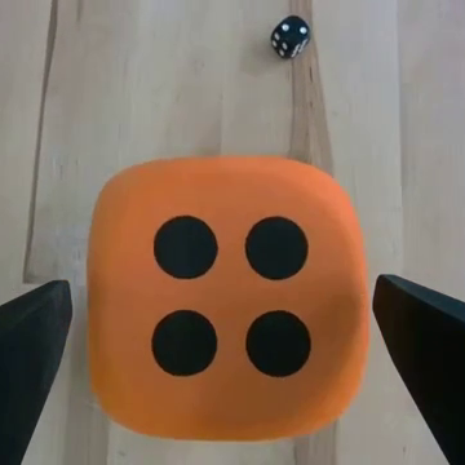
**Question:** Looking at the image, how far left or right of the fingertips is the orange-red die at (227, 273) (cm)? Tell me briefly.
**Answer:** It comes to 0.1 cm left.

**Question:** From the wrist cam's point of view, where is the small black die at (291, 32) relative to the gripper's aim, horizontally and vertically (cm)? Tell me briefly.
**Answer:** Shift it 3.6 cm right and 7.3 cm up.

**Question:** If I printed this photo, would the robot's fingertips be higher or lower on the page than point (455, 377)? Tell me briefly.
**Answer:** The robot's fingertips are higher in the photo.

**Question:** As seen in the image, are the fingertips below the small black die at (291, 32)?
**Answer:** Yes.

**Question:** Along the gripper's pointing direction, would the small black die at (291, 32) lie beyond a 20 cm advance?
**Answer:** no

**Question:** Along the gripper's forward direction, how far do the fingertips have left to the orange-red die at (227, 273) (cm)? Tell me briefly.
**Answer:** Around 0.6 cm forward.

